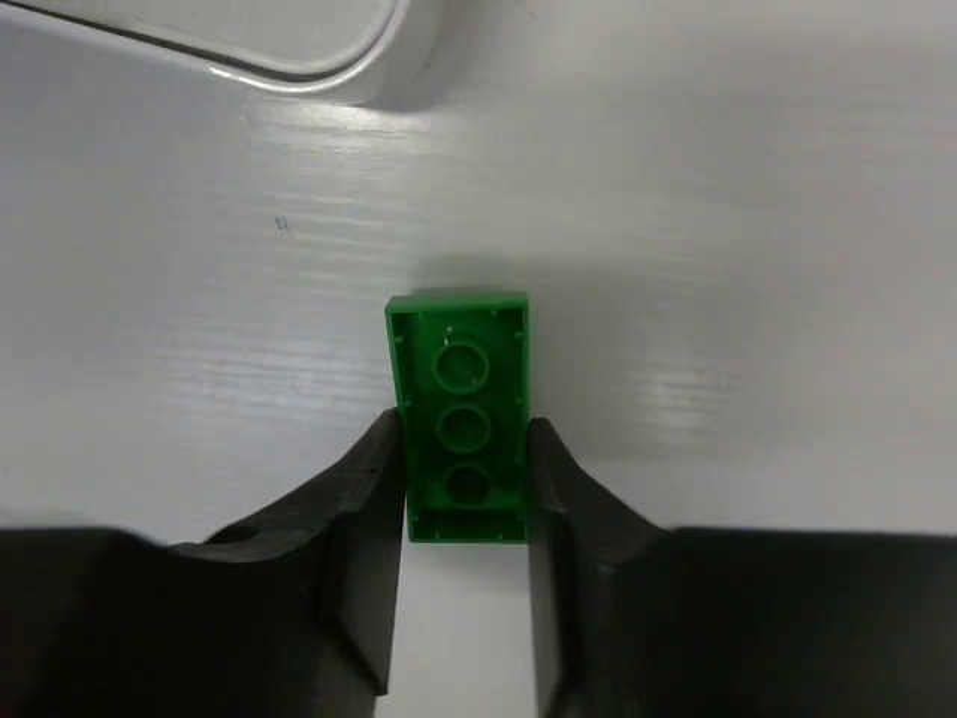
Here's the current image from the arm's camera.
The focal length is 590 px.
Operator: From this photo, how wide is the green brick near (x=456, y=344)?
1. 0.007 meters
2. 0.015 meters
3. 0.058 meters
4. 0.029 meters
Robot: 4
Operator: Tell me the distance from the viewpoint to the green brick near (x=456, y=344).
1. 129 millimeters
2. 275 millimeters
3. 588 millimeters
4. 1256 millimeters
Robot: 1
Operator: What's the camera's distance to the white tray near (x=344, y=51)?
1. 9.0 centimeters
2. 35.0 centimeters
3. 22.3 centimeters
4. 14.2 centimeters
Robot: 1
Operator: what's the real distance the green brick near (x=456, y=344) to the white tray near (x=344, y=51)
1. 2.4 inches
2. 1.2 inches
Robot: 1
